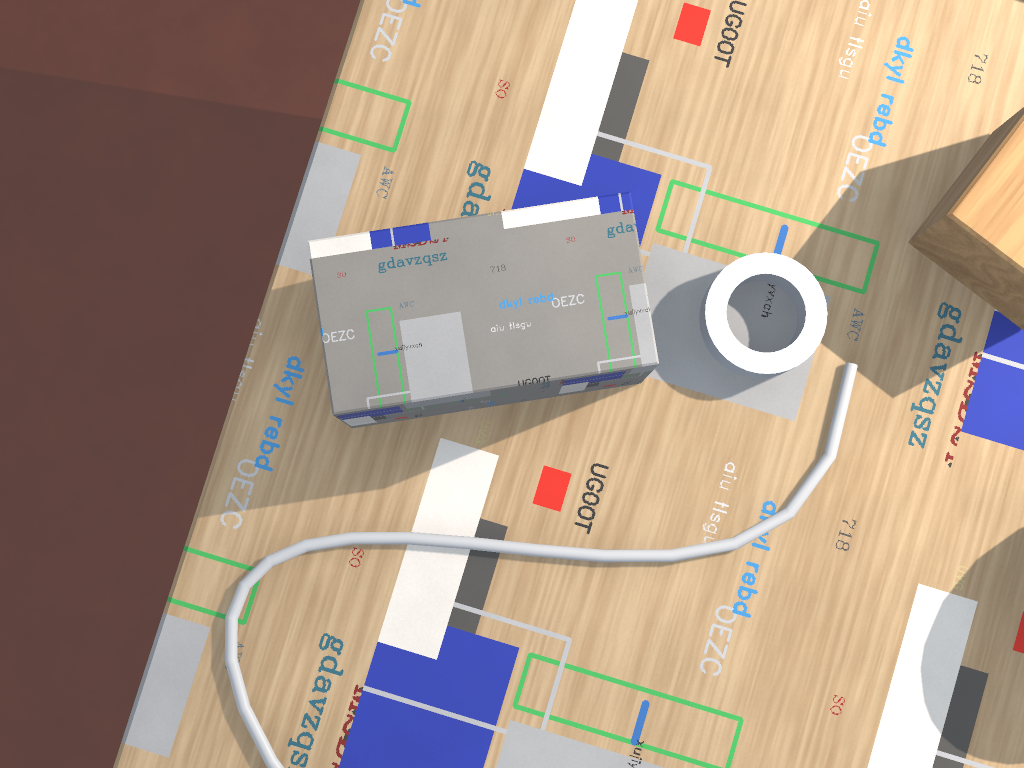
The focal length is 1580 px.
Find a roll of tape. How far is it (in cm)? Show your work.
Pixel: (800, 296)
Edge pixels: (718, 361), (808, 270)
Apparent size = √((808 - 718)² + (361 - 270)²) = 128 px
True size ≈ 5.2 cm
Depth = focal length · true size / apparent size = 1580 · 5.2 / 128 = 64.2 cm
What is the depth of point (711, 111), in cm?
66.1
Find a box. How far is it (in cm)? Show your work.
Pixel: (483, 310)
Edge pixels: (321, 335), (645, 286)
Apparent size = √((645 - 321)² + (335 - 286)²) = 328 px
True size ≈ 11.9 cm
Depth = focal length · true size / apparent size = 1580 · 11.9 / 328 = 57.3 cm
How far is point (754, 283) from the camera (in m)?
0.655
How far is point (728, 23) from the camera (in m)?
0.665
